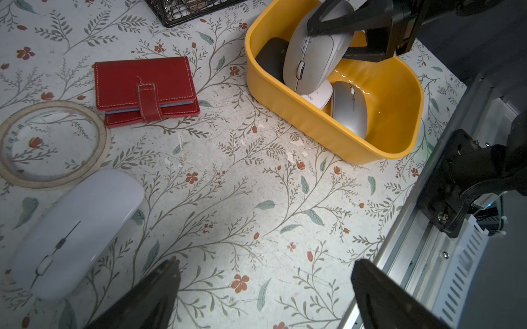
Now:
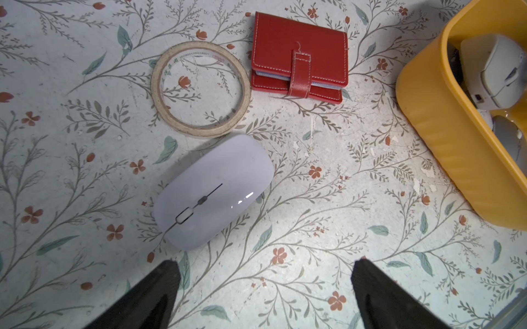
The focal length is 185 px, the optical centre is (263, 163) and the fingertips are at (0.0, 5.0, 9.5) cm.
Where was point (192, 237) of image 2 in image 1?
[62, 283]
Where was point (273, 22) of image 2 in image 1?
[112, 66]
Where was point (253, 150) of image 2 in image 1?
[113, 180]
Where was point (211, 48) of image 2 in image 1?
[56, 104]
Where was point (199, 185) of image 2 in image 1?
[55, 231]
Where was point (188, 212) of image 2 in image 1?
[48, 260]
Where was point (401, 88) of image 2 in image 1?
[249, 86]
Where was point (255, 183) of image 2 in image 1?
[119, 208]
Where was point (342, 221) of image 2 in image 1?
[229, 210]
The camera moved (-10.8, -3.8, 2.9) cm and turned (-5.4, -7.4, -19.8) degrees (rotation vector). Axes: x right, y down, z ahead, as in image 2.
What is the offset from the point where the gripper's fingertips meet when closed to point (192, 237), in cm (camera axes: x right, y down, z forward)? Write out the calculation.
Match in image 1: (62, 283)
Lens distortion: small
With the camera's turn undone = (62, 283) rotated by (5.4, 7.4, 19.8) degrees = (93, 189)
Parallax in x = 93 - 192 = -99 px
Pixels from centre = 93 - 263 = -170 px
Depth = (focal length * move right - pixels from centre * move ahead) / parallax = (185 * (-10.8) - (-170) * 2.9) / (-99) = (-1998 - (-493)) / (-99) = -1505 / (-99) = 15.2 cm
Right of the camera ~ -5.8 cm
Down from the camera ~ 5.7 cm
From the fingertips = (right, down, depth) - fingertips = (-5.8, 5.7, 15.2) - (0.0, 5.0, 9.5) = (-5.8, 0.7, 5.7) cm
Would closing now pinch that exact spot? no
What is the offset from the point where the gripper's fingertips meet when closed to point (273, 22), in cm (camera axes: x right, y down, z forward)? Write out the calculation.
Match in image 1: (112, 66)
Lens distortion: small
With the camera's turn undone = (112, 66) rotated by (5.4, 7.4, 19.8) degrees = (182, 10)
Parallax in x = 182 - 273 = -91 px
Pixels from centre = 182 - 263 = -81 px
Depth = (focal length * move right - pixels from centre * move ahead) / parallax = (185 * (-10.8) - (-81) * 2.9) / (-91) = (-1998 - (-234.9)) / (-91) = -1763.1 / (-91) = 19.4 cm
Right of the camera ~ 1.1 cm
Down from the camera ~ -14.0 cm
From the fingertips = (right, down, depth) - fingertips = (1.1, -14.0, 19.4) - (0.0, 5.0, 9.5) = (1.1, -19.0, 9.9) cm
Would closing now pinch that exact spot? no
